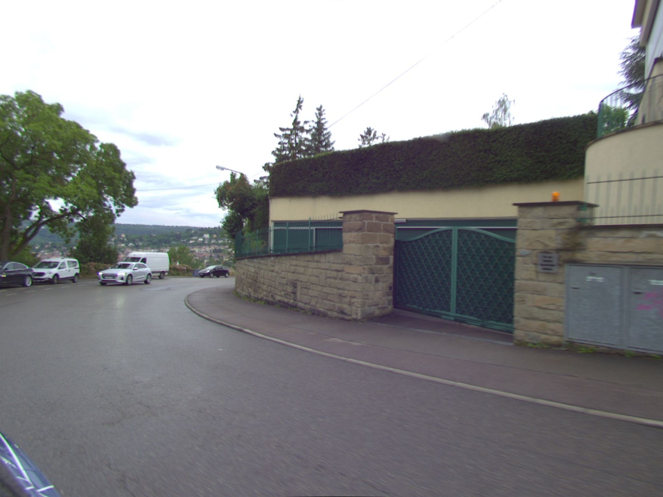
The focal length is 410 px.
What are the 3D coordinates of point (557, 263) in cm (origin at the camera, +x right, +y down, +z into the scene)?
(371, 24, 670)

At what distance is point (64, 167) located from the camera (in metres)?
36.3

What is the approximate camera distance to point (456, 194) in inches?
525

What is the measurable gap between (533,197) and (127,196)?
3673 centimetres

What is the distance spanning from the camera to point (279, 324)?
11447 mm

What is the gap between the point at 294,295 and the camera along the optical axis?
13013 mm

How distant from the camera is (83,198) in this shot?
2928 cm

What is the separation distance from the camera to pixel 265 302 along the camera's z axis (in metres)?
15.2

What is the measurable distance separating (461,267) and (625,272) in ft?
11.3

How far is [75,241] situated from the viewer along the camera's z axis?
4181cm

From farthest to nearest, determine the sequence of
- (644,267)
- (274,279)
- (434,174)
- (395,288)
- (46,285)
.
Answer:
1. (46,285)
2. (274,279)
3. (434,174)
4. (395,288)
5. (644,267)

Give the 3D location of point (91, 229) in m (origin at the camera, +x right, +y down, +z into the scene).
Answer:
(-21.33, -1.61, 37.17)

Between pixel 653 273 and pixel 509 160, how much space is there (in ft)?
22.5

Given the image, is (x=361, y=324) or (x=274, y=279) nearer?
(x=361, y=324)

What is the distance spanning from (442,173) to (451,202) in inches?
38.3

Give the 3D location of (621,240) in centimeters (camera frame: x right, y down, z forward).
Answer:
(437, -12, 614)

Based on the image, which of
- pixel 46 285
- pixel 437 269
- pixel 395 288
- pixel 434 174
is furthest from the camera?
pixel 46 285

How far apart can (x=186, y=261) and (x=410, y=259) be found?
208ft

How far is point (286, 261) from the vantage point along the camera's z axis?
1370 cm

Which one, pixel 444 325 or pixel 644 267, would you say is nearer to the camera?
pixel 644 267

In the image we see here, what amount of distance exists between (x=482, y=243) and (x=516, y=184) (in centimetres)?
429

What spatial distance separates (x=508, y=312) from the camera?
26.9ft

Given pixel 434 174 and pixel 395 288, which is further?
pixel 434 174
